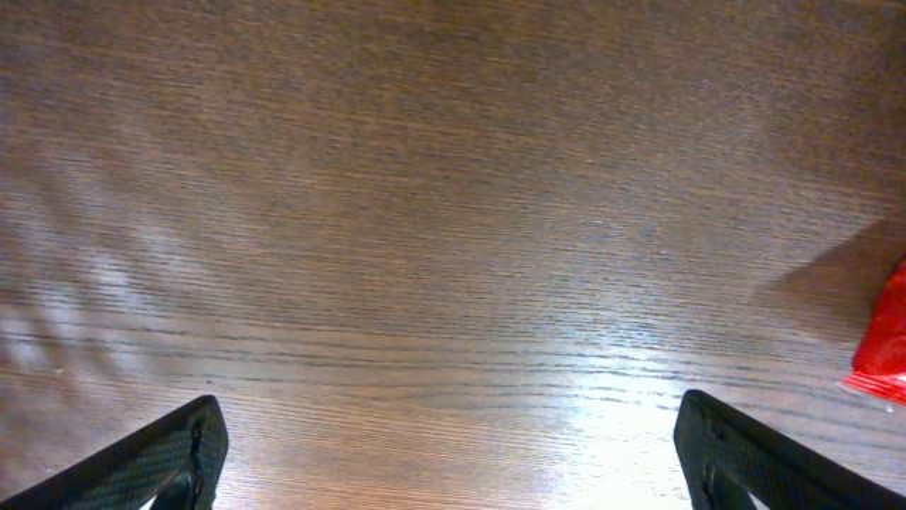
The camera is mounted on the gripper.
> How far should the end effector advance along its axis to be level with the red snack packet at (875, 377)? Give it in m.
0.075 m.
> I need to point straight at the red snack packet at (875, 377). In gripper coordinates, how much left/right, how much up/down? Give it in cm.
Right by 17.3 cm, down by 5.4 cm.
